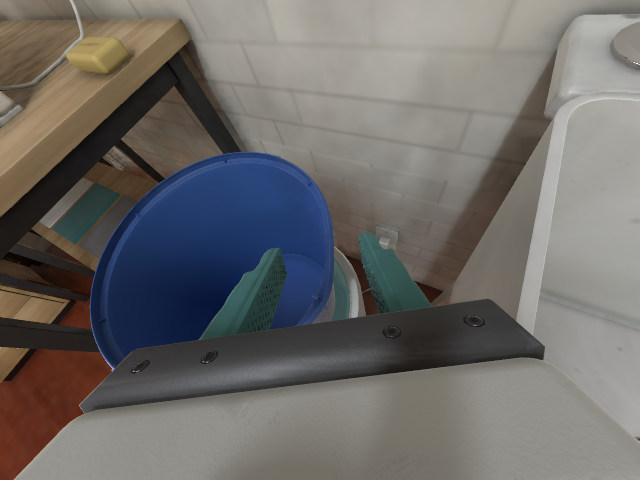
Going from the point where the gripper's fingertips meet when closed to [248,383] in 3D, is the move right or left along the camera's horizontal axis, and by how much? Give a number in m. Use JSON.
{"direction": "left", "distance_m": 0.018}

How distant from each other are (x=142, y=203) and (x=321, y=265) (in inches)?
12.29

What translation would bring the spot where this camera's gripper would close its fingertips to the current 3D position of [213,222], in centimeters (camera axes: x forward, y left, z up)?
(22.8, 17.8, 4.1)

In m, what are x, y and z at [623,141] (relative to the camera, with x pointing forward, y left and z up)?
(0.197, -0.241, 0.078)

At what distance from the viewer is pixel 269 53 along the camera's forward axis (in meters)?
0.41

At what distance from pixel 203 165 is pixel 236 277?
24.4 centimetres

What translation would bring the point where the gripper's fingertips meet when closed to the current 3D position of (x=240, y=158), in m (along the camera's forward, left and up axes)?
(0.155, 0.110, 0.123)

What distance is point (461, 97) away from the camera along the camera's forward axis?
33.6 centimetres

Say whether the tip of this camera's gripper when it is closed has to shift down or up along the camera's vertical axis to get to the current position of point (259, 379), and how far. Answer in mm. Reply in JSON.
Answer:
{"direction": "down", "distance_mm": 21}

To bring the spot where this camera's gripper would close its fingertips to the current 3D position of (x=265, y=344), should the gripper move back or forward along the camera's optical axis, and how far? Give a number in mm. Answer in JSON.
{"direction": "back", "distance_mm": 116}

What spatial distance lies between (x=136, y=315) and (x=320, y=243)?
0.26 meters

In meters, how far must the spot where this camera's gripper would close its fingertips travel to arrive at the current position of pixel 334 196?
0.55

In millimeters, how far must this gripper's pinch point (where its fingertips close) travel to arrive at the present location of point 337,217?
641

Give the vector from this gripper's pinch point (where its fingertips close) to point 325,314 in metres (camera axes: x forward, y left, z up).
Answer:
(0.169, -0.007, -0.095)

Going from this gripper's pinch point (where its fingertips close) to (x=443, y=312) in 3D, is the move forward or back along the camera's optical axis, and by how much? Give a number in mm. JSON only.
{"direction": "back", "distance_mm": 117}

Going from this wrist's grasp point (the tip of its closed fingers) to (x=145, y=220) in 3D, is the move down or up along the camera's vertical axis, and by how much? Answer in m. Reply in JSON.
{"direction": "up", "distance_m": 0.038}

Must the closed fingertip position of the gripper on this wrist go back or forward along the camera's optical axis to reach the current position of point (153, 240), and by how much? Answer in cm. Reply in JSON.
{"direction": "forward", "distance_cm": 16.4}

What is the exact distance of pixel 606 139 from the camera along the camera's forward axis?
7.93 inches

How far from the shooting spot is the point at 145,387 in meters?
0.06

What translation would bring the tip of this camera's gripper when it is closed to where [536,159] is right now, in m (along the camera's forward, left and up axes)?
(0.008, -0.168, 0.074)
